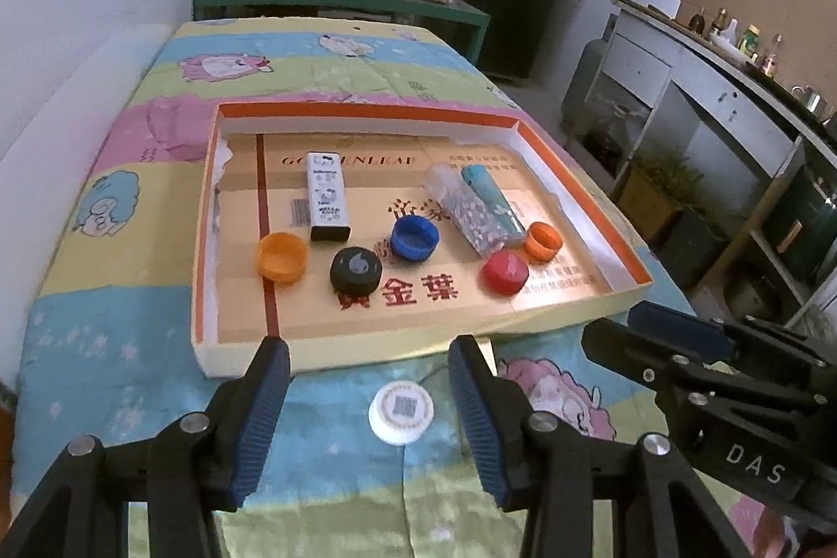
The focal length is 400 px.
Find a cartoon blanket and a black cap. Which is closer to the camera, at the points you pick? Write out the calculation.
Cartoon blanket: at (356, 531), depth ≈ 13.8 cm
Black cap: at (356, 269), depth ≈ 22.6 cm
Comparison: 13.8 < 22.6
Answer: cartoon blanket
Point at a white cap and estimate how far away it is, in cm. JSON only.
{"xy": [403, 407], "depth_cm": 17.3}
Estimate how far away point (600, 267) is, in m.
0.285
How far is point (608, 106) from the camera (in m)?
1.322
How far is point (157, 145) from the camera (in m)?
0.304
